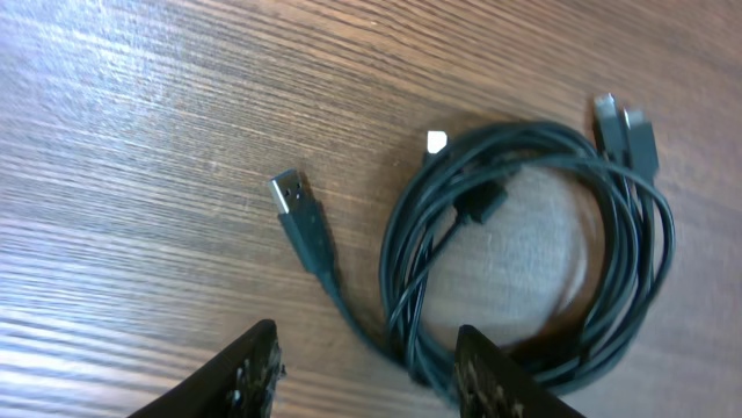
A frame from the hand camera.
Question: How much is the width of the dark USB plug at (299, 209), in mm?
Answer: 15 millimetres.

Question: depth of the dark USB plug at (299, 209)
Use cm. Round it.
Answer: 14 centimetres.

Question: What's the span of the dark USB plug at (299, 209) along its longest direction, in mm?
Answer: 41 millimetres.

